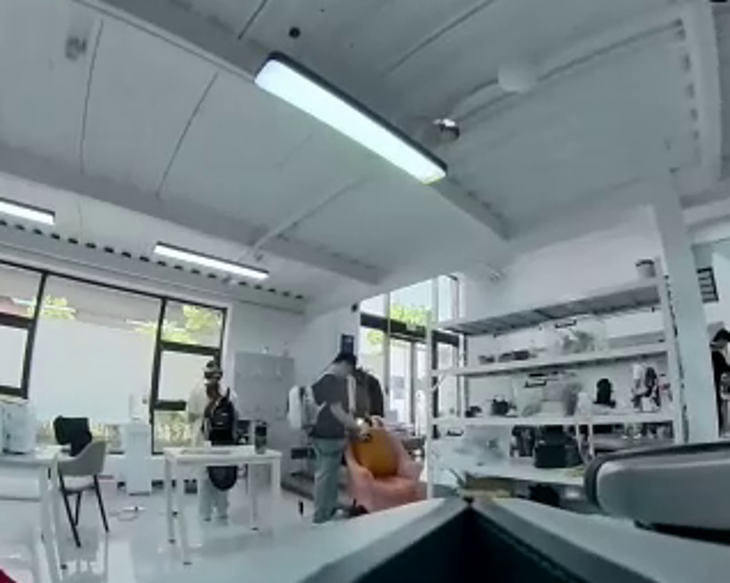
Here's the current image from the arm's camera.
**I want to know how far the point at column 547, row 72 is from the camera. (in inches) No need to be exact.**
I'd estimate 62 in.

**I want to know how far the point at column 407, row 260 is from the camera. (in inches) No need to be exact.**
I'd estimate 164 in.

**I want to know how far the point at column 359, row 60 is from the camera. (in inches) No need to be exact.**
I'd estimate 69 in.

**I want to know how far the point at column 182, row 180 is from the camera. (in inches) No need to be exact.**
I'd estimate 114 in.

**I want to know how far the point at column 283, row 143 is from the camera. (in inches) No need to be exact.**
I'd estimate 96 in.

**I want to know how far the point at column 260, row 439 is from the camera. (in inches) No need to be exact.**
I'd estimate 101 in.

